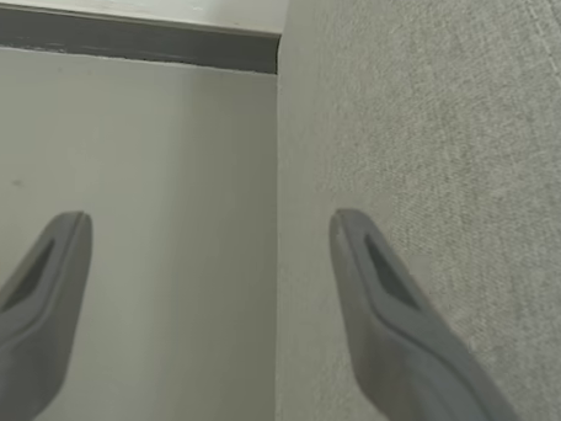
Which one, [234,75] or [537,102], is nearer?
[537,102]

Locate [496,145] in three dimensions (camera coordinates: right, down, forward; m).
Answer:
(0.052, -0.016, 0.150)

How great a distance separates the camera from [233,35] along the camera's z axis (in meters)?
0.557

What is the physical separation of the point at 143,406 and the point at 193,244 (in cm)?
13.2

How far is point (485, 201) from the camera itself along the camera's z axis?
0.478ft

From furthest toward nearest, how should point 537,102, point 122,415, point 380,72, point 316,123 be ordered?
point 122,415
point 316,123
point 380,72
point 537,102

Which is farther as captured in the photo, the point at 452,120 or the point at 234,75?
the point at 234,75

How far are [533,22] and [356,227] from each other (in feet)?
0.308

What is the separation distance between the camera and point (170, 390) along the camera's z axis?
0.412m

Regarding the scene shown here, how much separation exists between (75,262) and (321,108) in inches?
7.45

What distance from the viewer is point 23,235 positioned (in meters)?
0.460

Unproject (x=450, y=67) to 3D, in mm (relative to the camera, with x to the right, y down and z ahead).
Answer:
(48, -40, 173)

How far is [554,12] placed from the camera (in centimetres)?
15.6

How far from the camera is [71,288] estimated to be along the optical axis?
9.0 cm

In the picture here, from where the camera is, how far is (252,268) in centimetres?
47.1

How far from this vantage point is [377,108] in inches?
7.97

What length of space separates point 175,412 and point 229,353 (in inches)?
2.23

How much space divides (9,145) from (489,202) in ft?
1.518

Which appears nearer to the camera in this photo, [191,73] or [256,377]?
[256,377]

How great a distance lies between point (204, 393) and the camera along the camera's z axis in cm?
41.4

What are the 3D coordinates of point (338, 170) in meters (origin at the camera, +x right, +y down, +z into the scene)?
(0.022, -0.015, 0.227)

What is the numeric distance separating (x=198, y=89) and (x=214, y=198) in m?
0.128

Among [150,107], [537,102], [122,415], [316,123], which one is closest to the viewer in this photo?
[537,102]
